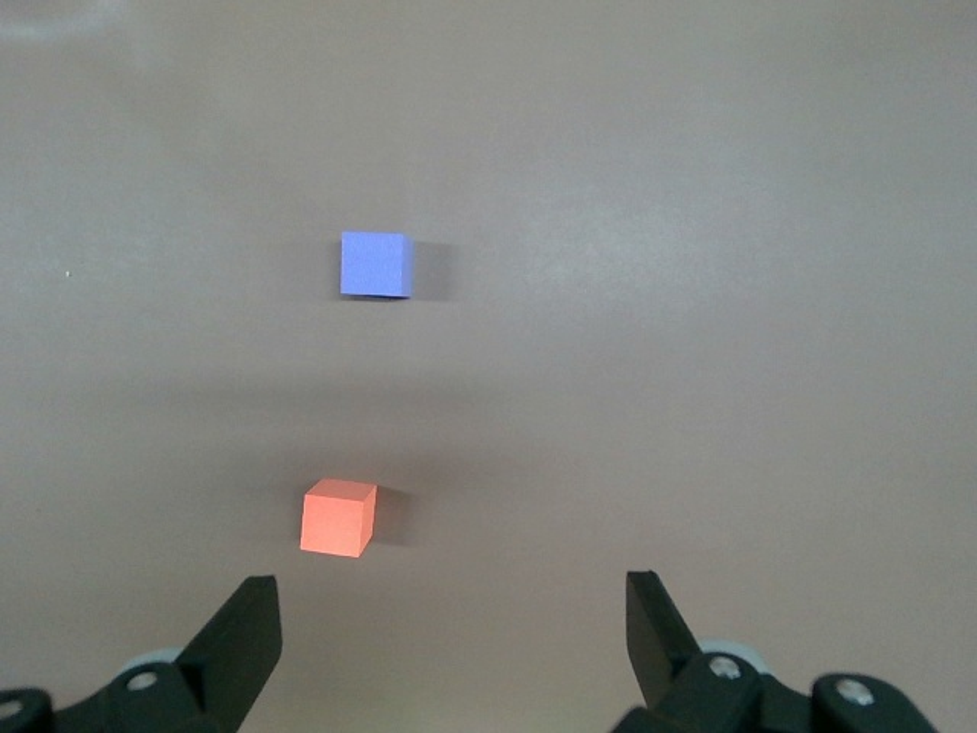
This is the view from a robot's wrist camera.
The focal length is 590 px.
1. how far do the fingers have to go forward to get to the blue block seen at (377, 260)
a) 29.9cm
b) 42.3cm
b)
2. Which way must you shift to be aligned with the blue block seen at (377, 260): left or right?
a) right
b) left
b)
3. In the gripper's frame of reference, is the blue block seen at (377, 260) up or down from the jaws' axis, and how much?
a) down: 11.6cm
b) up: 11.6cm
b)
